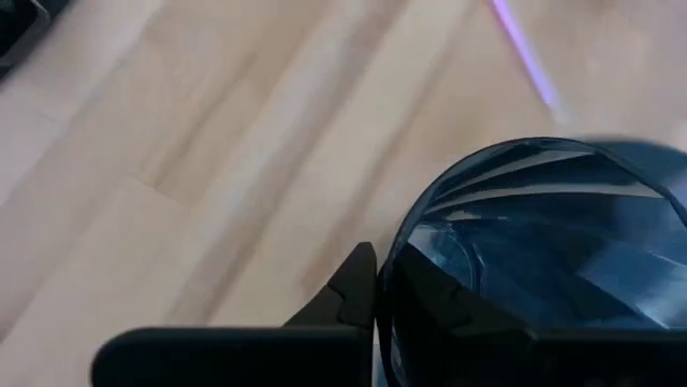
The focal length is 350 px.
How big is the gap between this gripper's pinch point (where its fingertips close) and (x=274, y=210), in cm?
12.8

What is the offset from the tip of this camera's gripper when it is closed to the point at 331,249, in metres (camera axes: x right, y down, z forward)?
(-0.020, 0.017, 0.116)

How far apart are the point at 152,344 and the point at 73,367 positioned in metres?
0.227

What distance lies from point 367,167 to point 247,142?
0.267 feet

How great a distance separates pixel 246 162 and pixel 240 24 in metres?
0.099

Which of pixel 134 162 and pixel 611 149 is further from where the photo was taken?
pixel 611 149

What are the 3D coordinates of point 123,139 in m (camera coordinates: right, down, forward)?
(-0.140, -0.035, 0.218)

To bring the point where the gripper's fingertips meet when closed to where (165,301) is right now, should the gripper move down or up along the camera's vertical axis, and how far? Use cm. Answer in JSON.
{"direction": "down", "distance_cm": 4.6}

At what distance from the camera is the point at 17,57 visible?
8.27 inches

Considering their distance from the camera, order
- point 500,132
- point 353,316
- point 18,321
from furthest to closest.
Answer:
1. point 500,132
2. point 18,321
3. point 353,316

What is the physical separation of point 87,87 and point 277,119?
0.398ft

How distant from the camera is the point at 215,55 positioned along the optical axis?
9.21 inches

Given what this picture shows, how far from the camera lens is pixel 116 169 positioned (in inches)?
8.45

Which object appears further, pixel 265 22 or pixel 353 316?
pixel 265 22

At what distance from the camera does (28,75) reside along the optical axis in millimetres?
215

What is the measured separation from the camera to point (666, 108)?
27.6cm

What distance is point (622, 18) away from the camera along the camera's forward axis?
284 millimetres

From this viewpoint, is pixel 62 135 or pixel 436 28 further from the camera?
pixel 436 28

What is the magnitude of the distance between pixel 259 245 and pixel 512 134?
0.196 m

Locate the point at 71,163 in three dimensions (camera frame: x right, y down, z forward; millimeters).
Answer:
(-169, -19, 212)

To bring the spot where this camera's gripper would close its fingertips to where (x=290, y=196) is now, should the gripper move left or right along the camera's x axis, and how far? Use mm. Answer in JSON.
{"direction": "left", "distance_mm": 47}

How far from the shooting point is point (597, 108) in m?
0.268

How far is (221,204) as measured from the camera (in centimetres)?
22.0

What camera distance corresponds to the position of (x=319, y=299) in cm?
6.8

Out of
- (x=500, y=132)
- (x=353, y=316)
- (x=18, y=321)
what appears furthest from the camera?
(x=500, y=132)

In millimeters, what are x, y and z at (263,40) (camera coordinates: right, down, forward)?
(-57, -107, 240)

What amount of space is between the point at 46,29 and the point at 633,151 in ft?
1.379
